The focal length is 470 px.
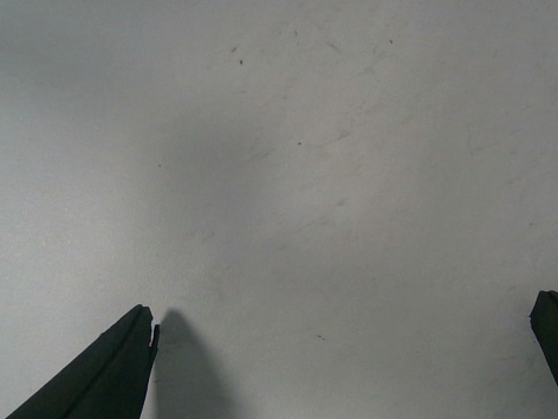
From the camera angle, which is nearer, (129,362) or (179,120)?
(129,362)

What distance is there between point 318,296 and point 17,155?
8.3cm

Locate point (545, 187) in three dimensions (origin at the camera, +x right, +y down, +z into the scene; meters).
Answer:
(0.059, -0.005, 0.104)

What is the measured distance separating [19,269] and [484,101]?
117mm

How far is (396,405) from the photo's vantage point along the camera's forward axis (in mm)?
99

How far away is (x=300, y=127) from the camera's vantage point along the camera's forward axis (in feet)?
0.37

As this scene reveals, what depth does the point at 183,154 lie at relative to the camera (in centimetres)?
11.3

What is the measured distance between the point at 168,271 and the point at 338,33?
7.1cm

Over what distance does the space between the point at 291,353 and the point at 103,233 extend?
0.05m

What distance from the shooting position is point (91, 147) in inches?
4.59

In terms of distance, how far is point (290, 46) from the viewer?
11.6 centimetres

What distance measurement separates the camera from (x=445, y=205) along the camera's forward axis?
0.10 meters

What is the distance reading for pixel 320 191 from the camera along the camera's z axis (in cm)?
10.8

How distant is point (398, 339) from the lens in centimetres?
10.1

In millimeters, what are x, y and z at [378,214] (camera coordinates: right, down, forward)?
(22, 1, 106)

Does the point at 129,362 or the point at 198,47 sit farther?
the point at 198,47

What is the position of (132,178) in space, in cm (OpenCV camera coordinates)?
(-3.5, -0.8, 11.4)

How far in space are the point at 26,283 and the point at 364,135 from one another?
0.09 meters

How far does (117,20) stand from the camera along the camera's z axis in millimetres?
122

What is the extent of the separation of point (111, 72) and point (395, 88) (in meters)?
0.07

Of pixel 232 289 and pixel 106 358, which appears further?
pixel 232 289
